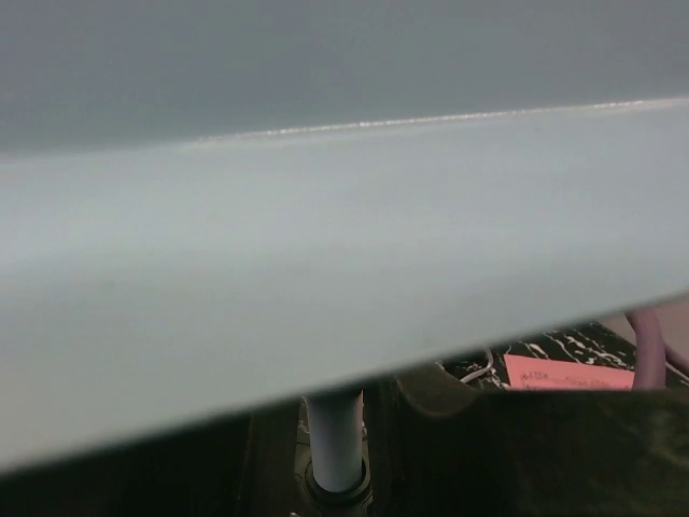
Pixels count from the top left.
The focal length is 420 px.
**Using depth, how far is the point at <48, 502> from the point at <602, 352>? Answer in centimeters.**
Roughly 77.6 centimeters

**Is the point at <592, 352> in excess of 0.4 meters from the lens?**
Yep

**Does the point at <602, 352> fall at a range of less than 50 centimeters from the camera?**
Nope

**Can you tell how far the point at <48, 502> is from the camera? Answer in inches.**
Roughly 1.1 inches

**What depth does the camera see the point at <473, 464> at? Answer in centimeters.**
Roughly 4.3 centimeters

